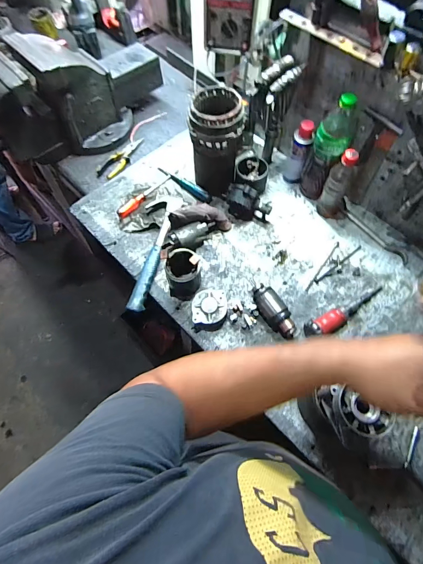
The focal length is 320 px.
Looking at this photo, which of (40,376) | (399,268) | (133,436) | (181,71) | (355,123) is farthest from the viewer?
(40,376)

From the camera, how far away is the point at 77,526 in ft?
0.576

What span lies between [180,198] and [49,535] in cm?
76.9

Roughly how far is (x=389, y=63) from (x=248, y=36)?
1.142 feet

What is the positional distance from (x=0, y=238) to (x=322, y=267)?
1.756m

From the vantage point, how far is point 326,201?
2.676ft

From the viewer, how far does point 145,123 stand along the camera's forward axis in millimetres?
1058

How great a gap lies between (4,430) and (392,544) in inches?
57.47

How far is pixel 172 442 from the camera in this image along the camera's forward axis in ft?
1.020

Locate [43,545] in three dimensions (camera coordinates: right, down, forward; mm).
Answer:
(-86, 134, 161)

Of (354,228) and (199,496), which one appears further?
(354,228)

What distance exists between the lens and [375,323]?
722 millimetres

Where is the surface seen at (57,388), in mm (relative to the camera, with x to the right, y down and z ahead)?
(-732, 507, 1496)

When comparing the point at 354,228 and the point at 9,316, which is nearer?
the point at 354,228

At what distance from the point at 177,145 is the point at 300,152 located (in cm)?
37.0

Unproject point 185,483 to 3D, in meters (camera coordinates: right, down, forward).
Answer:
(-0.020, 0.156, 0.244)

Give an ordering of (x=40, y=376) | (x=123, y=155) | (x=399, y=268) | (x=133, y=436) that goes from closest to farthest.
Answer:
(x=133, y=436)
(x=399, y=268)
(x=123, y=155)
(x=40, y=376)

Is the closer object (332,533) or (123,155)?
(332,533)

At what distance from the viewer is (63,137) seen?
0.933 m

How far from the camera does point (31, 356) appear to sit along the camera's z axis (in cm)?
150.7

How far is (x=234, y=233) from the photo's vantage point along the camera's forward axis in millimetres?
826

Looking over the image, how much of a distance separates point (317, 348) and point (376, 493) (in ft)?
1.451

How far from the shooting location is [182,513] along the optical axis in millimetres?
215
